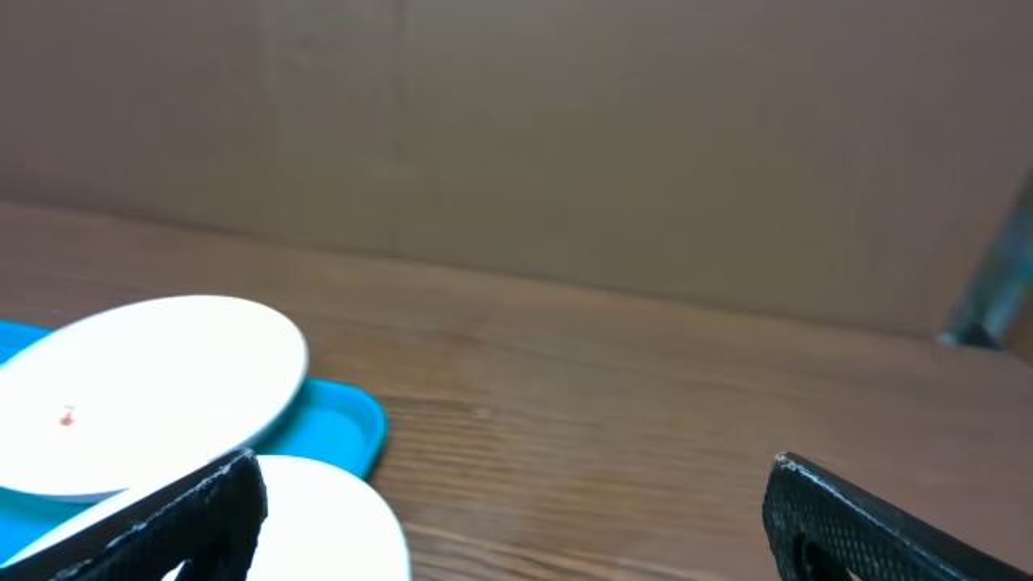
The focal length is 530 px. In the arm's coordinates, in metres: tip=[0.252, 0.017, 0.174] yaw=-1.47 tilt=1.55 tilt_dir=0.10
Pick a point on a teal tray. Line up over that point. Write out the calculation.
Teal tray: pixel (331, 426)
Where the gripper would land: below the picture
Gap right in the picture ≈ -0.104 m
Gap up in the picture ≈ 0.213 m
Picture right, in the arm's axes = (cos(yaw), sin(yaw)) = (cos(-1.47), sin(-1.47)) = (0.101, -0.995)
Picture up, in the arm's axes = (-sin(yaw), cos(yaw)) = (0.995, 0.101)
Move = gap right × picture right + gap up × picture up = -0.104 × (0.101, -0.995) + 0.213 × (0.995, 0.101) = (0.201, 0.125) m
New position = tip + move = (0.252, 0.017) + (0.201, 0.125) = (0.453, 0.142) m
Length of the move = √(0.201² + 0.125²) = 0.237 m
Lined up before moving (within 0.02 m)? 0.237 ≥ 0.02, so no
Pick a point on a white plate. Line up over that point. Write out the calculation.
White plate: pixel (155, 384)
Where the gripper would land: below the picture
Gap right in the picture ≈ -0.234 m
Gap up in the picture ≈ 0.231 m
Picture right, in the arm's axes = (cos(yaw), sin(yaw)) = (cos(-1.47), sin(-1.47)) = (0.101, -0.995)
Picture up, in the arm's axes = (-sin(yaw), cos(yaw)) = (0.995, 0.101)
Move = gap right × picture right + gap up × picture up = -0.234 × (0.101, -0.995) + 0.231 × (0.995, 0.101) = (0.206, 0.256) m
New position = tip + move = (0.252, 0.017) + (0.206, 0.256) = (0.458, 0.273) m
Length of the move = √(0.206² + 0.256²) = 0.329 m
Lined up before moving (within 0.02 m)? 0.329 ≥ 0.02, so no
